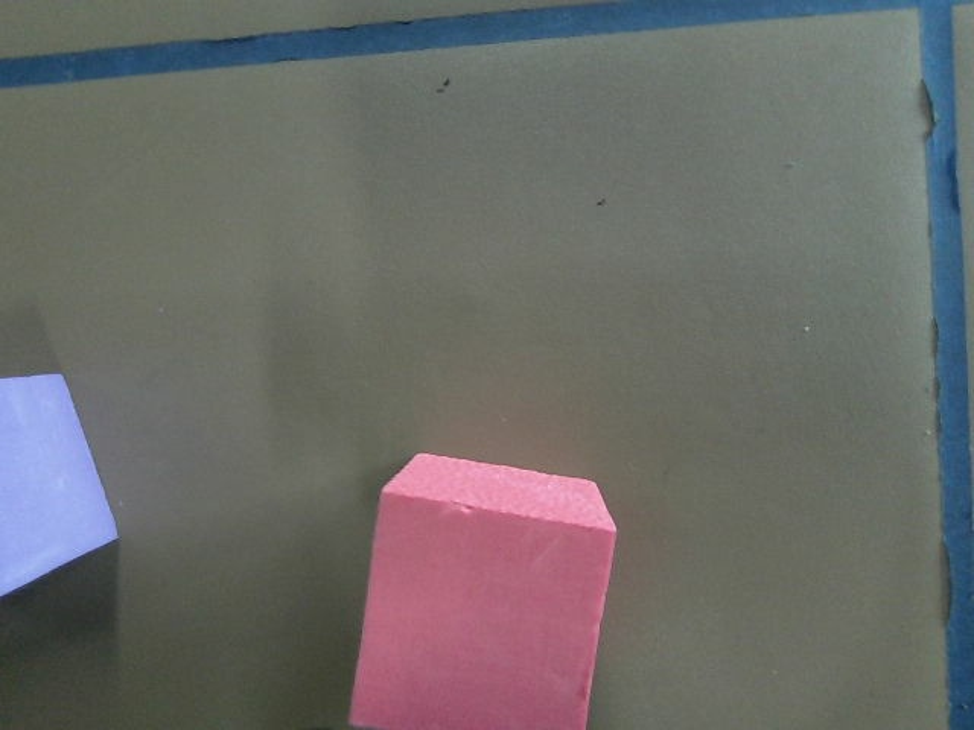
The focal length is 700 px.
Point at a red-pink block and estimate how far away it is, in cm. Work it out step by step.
Location: (492, 555)
Edge pixels: (369, 587), (599, 620)
Apparent size = sqrt((599 - 369)**2 + (620 - 587)**2) = 232 px
True size ~ 5.8 cm
Depth = focal length * true size / apparent size = 700 * 5.8 / 232 = 17.5 cm
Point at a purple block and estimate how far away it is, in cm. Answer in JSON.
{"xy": [55, 516], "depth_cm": 21.8}
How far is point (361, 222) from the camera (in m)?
0.235
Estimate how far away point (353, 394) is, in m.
0.237
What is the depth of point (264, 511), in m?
0.241
